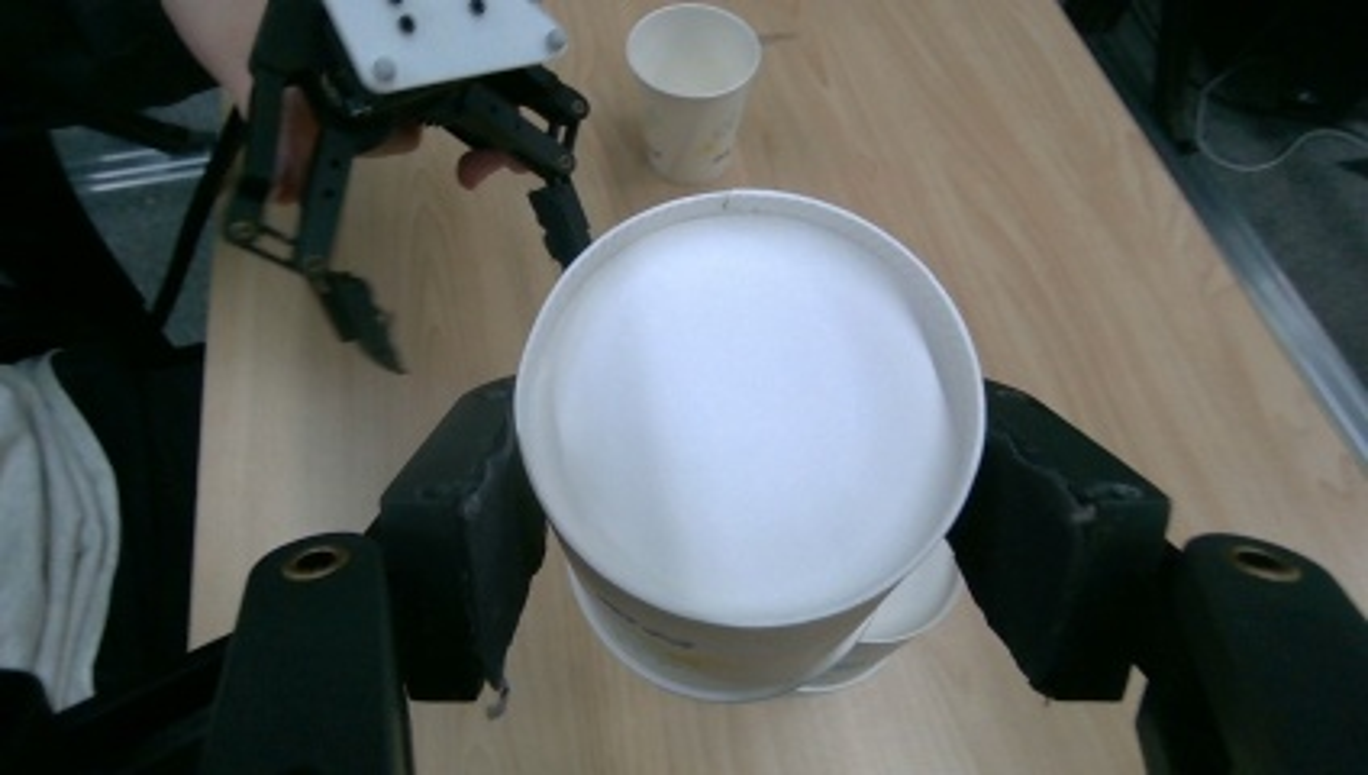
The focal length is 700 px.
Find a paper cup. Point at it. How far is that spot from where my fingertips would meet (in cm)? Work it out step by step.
Where the fingertips would meet: at (738, 428), depth ≈ 11.2 cm
Paper cup: at (746, 398), depth ≈ 8.4 cm
Ahead = object depth - fingertip depth = 8.4 - 11.2 = -2.8 cm
Right of the fingertips ≈ -0.1 cm
Down from the fingertips ≈ -0.5 cm
Total distance = √(ahead² + right² + down²) = √((-2.8)² + (-0.1)² + (-0.5)²) = 2.8 cm
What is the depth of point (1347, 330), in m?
1.180
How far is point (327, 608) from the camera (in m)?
0.062
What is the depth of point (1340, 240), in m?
1.253
